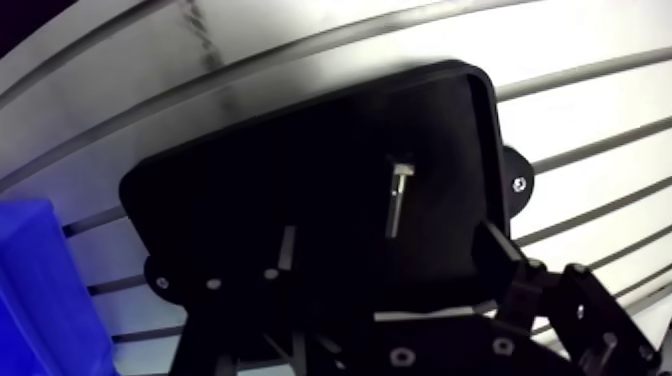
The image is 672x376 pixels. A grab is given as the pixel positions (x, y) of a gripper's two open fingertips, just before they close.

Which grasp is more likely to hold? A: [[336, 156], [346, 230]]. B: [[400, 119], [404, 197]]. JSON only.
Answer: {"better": "B", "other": "misses"}

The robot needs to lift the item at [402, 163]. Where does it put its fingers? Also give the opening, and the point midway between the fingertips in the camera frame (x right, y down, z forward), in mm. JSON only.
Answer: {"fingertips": [[401, 134], [403, 184]], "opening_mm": 27, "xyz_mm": [40, -16, 189]}

